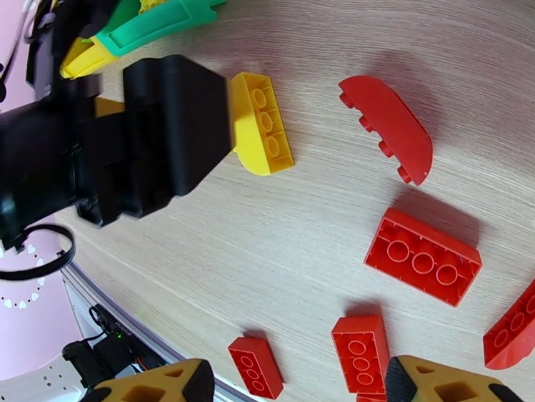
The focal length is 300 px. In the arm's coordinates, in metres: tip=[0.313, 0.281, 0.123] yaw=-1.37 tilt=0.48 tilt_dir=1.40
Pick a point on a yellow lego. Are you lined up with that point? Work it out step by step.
Yellow lego: pixel (263, 146)
Spot straight below the gripper: (369, 267)
Error right in the picture: about -0.062 m
Error up in the picture: about 0.067 m
Picture right, in the arm's axes = (cos(yaw), sin(yaw)) = (cos(-1.37), sin(-1.37)) = (0.199, -0.980)
Picture up, in the arm's axes = (-sin(yaw), cos(yaw)) = (0.980, 0.199)
Move = error right * picture right + error up * picture up = -0.062 * (0.199, -0.980) + 0.067 * (0.980, 0.199) = (0.053, 0.074) m
Goal = tip + move = (0.313, 0.281) + (0.053, 0.074) = (0.366, 0.355) m
Distance to move = sqrt(0.053^2 + 0.074^2) = 0.091 m
Lined up (within 0.02 m)? 0.091 >= 0.02, so no
